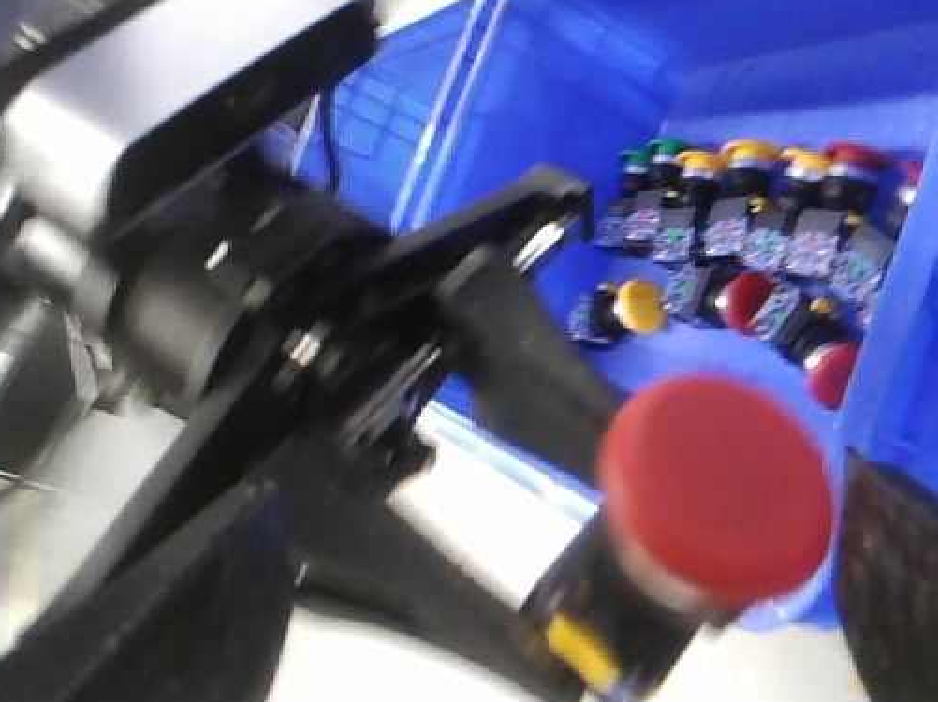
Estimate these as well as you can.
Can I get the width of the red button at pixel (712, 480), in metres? 0.036 m
